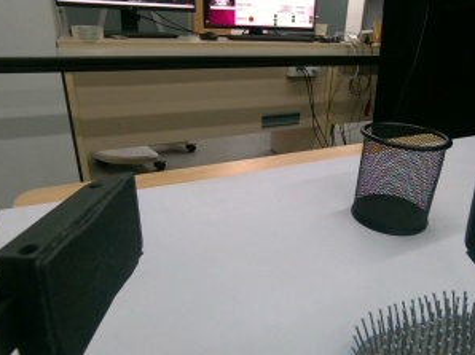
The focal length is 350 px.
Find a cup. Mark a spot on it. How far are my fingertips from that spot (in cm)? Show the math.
Where the fingertips would meet: at (294, 186), depth ≈ 11.4 cm
Cup: at (400, 179), depth ≈ 33.9 cm
Forward = object depth - fingertip depth = 33.9 - 11.4 = 22.5 cm
Right of the fingertips ≈ 12.3 cm
Down from the fingertips ≈ 0.7 cm
Total distance = sqrt(forward^2 + right^2 + down^2) = sqrt(22.5^2 + 12.3^2 + 0.7^2) = 25.7 cm
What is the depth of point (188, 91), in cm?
147.1
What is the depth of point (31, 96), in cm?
119.7
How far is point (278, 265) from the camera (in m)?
0.307
